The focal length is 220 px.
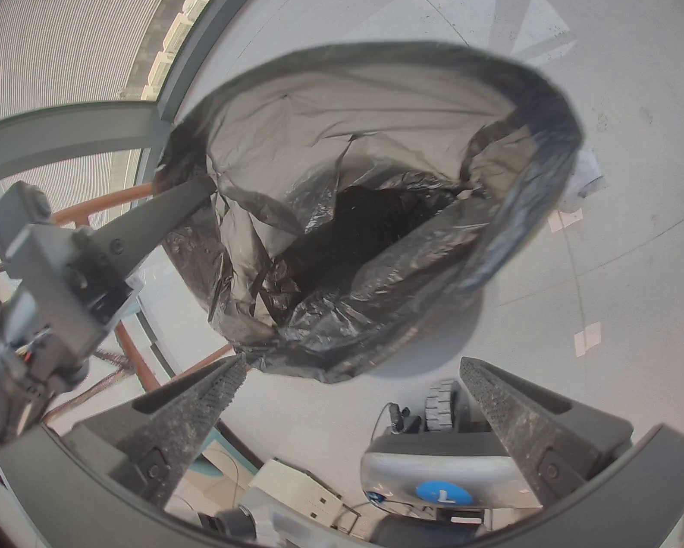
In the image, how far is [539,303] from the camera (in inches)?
12.87

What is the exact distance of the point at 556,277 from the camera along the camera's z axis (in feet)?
0.968

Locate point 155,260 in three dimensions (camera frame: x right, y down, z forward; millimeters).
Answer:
(-1134, -60, 1142)

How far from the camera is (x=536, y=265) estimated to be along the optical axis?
30.8 centimetres

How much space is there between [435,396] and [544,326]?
263 mm

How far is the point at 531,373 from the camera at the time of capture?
0.379 m

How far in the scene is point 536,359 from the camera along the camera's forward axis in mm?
364

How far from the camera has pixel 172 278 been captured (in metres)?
1.067

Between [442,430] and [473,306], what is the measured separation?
0.262 m

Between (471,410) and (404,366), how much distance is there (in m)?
0.219

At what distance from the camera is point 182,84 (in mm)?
478

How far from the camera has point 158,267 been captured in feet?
3.730

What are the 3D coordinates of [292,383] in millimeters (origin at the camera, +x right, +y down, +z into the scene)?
(-187, 411, 805)

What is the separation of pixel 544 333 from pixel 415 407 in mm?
388

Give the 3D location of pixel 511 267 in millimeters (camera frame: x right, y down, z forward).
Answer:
(300, -6, 338)

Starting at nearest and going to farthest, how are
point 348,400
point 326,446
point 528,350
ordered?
point 528,350, point 348,400, point 326,446

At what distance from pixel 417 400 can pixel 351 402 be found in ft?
0.744

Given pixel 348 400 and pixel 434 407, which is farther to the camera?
pixel 348 400

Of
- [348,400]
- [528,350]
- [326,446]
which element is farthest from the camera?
[326,446]

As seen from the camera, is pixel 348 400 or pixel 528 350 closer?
pixel 528 350

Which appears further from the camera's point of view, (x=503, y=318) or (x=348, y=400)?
(x=348, y=400)

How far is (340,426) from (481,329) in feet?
2.115

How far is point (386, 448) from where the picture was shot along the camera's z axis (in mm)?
391
